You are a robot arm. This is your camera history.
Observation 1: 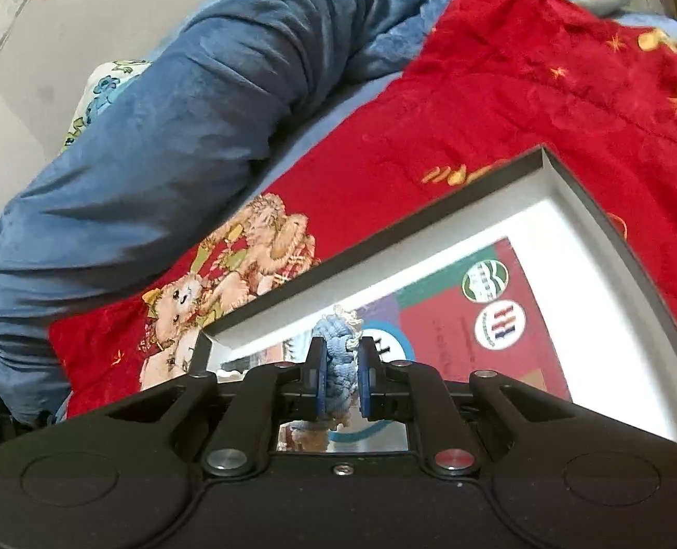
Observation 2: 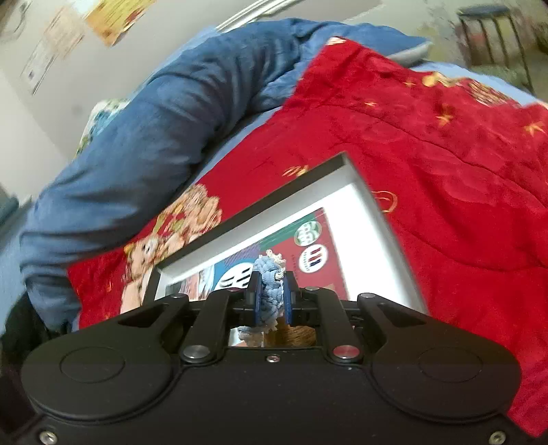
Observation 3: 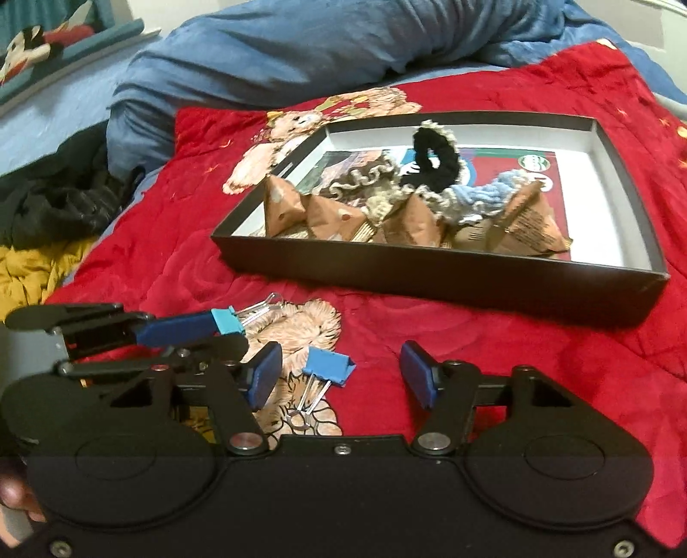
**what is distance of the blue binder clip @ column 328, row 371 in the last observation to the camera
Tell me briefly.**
Depth: 16.3 centimeters.

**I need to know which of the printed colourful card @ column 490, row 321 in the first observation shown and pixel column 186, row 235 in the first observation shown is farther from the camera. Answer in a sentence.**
The more distant is pixel column 186, row 235 in the first observation shown.

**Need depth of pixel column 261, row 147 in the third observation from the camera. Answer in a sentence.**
That's 48.4 centimeters.

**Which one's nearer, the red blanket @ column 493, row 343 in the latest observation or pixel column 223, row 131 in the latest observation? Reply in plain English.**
Closer: the red blanket @ column 493, row 343 in the latest observation

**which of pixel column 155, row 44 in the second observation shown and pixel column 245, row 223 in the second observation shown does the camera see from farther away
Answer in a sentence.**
That would be pixel column 155, row 44 in the second observation shown.

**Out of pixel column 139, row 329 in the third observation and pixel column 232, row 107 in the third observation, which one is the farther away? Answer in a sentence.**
Pixel column 232, row 107 in the third observation is further.

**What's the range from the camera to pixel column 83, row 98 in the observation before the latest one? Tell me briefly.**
Maybe 95.2 centimeters.

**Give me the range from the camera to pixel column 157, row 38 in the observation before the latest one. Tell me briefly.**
Estimated at 85.5 centimeters.

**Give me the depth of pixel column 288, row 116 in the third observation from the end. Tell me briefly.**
Estimated at 66.3 centimeters.

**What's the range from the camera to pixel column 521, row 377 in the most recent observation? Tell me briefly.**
Maybe 7.8 centimeters.

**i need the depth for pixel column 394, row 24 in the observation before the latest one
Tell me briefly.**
Roughly 83.8 centimeters from the viewpoint.

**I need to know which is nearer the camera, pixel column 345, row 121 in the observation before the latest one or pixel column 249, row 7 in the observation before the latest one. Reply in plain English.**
pixel column 345, row 121 in the observation before the latest one

